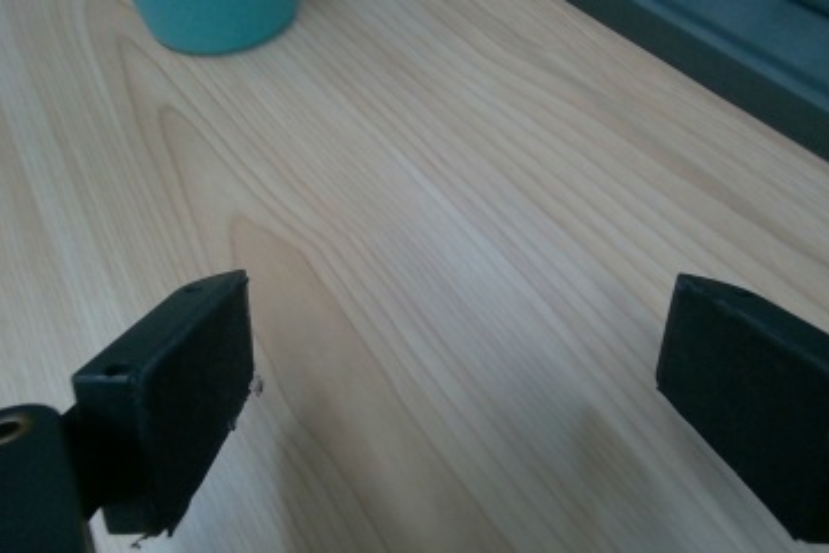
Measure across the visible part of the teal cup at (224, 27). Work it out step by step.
Actual span ~ 4.9 cm
Edge pixels: (148, 27), (284, 27)
Apparent span = 284 - 148 = 136 px
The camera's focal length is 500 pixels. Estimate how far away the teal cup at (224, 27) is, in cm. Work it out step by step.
Distance from the camera = focal length * actual span / apparent span = 500 * 4.9 / 136 = 18.0 cm
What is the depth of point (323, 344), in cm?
12.5
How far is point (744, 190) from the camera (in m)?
0.150
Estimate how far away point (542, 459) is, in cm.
11.0
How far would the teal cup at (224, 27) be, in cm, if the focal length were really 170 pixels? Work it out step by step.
Distance from the camera = focal length * actual span / apparent span = 170 * 4.9 / 136 = 6.1 cm
